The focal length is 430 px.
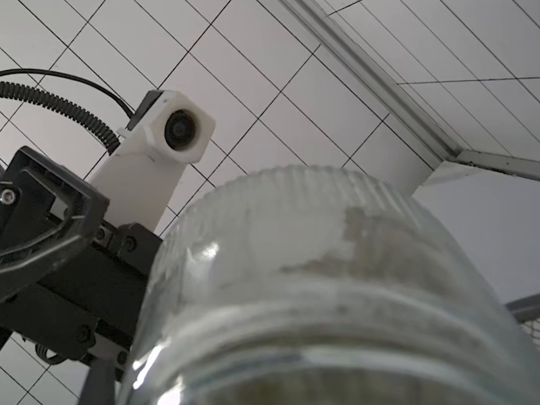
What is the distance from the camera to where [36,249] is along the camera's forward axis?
0.148 metres

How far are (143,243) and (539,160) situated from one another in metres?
0.635

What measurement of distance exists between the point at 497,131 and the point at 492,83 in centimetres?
10.9

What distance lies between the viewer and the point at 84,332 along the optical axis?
194 millimetres

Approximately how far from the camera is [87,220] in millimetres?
142

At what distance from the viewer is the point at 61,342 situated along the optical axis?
7.33 inches

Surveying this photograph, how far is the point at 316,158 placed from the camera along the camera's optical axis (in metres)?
0.836

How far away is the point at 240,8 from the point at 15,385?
76.9 centimetres

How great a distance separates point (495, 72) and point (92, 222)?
571 millimetres

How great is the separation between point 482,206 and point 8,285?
0.683 metres

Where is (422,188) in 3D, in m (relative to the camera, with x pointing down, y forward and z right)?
(-0.029, 0.848, 0.239)

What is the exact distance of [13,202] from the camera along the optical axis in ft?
0.549

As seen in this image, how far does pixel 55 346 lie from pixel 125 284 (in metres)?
0.042

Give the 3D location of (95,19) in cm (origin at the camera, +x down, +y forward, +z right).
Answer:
(-29.7, 67.8, -29.9)

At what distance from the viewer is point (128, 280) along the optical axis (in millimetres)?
214

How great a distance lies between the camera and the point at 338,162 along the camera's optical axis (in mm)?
847

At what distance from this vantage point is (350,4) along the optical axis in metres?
0.674

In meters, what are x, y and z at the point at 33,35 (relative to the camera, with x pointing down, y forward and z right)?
(-0.269, 0.653, -0.408)
